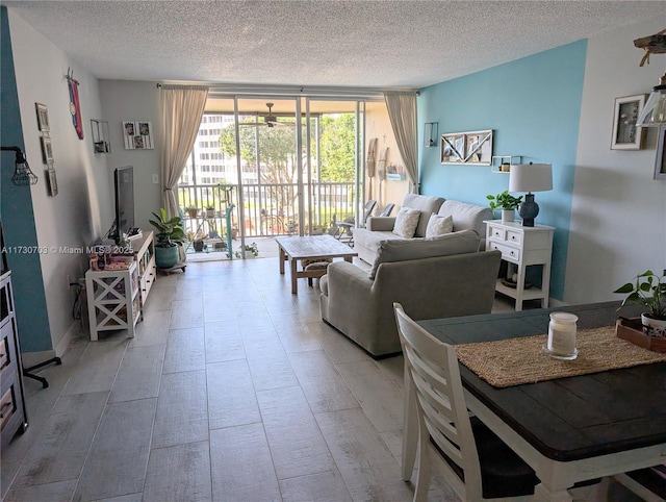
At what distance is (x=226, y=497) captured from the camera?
6.43 ft

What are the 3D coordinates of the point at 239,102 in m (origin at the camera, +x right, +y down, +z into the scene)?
(-1.41, -2.24, 6.78)

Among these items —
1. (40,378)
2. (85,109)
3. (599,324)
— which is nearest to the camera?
(599,324)

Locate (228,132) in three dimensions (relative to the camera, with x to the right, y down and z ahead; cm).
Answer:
(-155, -176, 666)

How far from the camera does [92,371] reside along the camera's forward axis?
3.14 m

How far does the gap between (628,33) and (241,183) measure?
4.84 m

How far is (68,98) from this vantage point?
4.14 metres

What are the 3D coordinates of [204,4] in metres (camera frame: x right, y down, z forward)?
(-0.81, -1.56, 2.83)

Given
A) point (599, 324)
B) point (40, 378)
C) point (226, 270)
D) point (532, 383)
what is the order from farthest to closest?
point (226, 270) > point (40, 378) > point (599, 324) > point (532, 383)

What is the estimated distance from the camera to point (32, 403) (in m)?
2.72

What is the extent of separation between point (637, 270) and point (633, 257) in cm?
10

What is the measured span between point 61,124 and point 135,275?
142cm

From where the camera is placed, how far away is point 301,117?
21.9 ft

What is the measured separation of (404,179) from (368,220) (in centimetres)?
138

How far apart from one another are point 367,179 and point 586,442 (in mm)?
6827

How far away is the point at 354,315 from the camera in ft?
11.2

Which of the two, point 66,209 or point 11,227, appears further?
point 66,209

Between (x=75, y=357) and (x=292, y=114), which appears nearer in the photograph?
(x=75, y=357)

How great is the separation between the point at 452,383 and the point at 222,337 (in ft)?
8.96

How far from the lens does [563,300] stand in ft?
13.9

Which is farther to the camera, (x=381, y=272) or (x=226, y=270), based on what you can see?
(x=226, y=270)

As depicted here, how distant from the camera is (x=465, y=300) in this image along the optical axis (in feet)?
11.0

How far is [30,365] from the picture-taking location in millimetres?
3205
